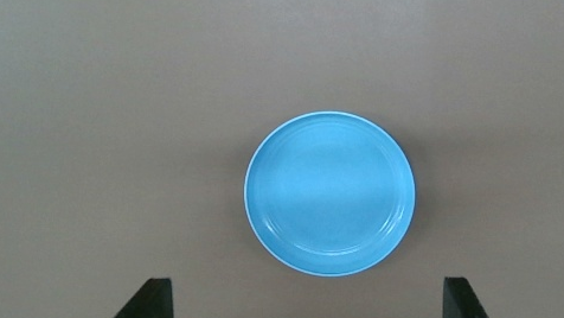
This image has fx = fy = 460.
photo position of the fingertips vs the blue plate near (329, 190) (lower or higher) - lower
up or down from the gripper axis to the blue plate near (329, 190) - down
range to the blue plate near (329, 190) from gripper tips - 38.6 centimetres
